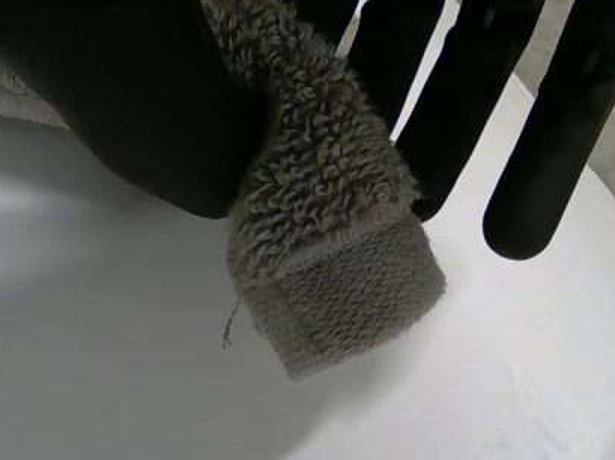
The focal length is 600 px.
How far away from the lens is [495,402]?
0.677ft

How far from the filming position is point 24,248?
14.1cm

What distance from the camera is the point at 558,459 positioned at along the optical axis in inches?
8.26

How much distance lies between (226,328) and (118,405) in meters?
0.035

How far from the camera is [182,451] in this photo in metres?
0.137

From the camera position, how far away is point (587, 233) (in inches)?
15.36

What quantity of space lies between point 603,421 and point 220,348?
17.9cm

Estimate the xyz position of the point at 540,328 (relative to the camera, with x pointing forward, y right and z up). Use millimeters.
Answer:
(256, 103, -44)

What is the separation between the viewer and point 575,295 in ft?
1.003

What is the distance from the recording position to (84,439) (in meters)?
0.127

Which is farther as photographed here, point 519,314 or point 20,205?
point 519,314

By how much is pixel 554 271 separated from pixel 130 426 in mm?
244

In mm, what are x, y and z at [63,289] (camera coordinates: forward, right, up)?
(142, -57, -14)

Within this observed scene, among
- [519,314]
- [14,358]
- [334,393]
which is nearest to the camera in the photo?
[14,358]

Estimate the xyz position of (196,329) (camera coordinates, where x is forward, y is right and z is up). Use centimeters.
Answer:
(15.5, -2.9, -2.6)

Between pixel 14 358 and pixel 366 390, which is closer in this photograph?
pixel 14 358

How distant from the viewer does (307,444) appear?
15.6cm

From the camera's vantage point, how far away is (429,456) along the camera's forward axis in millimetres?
176

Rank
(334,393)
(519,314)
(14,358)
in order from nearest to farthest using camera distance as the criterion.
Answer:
(14,358) → (334,393) → (519,314)

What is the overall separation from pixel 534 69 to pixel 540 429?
0.424 meters

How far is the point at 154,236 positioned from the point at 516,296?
168 mm

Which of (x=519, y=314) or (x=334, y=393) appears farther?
(x=519, y=314)
